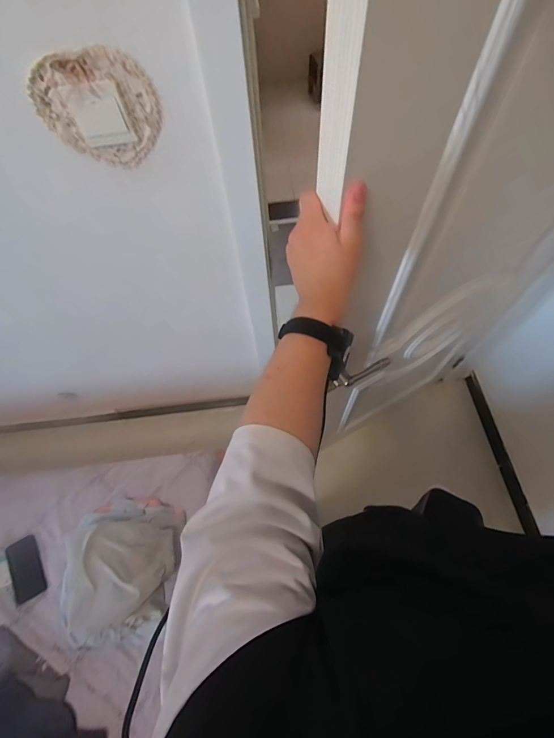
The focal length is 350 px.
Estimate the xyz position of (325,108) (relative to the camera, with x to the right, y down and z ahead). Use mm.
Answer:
(43, -231, 305)

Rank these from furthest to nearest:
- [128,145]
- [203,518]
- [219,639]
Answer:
[128,145]
[203,518]
[219,639]

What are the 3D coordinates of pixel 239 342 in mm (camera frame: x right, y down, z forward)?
(-172, -122, 1601)

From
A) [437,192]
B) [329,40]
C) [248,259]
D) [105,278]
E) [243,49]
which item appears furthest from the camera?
[105,278]

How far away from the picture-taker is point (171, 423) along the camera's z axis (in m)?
1.534

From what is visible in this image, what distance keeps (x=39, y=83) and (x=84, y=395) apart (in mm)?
1191

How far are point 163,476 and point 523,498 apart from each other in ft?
4.510

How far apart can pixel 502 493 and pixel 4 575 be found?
1.767m

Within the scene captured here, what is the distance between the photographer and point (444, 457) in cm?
153.9

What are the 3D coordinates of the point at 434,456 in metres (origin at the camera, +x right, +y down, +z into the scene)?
(0.708, 0.393, 1.548)

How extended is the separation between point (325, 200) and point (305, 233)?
4.1cm

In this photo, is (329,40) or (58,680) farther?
(58,680)

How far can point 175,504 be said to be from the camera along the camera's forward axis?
3.349 ft

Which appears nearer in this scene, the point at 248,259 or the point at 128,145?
the point at 128,145

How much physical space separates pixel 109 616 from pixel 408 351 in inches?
40.53

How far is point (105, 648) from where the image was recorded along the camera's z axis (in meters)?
0.855

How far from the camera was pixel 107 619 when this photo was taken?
0.858 metres

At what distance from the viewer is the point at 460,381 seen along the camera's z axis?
1.606 metres

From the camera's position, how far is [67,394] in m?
1.428

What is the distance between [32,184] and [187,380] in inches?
34.34

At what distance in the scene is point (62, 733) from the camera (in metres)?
0.840

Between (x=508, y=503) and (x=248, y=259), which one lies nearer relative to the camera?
(x=248, y=259)

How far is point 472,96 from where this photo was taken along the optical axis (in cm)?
32.9
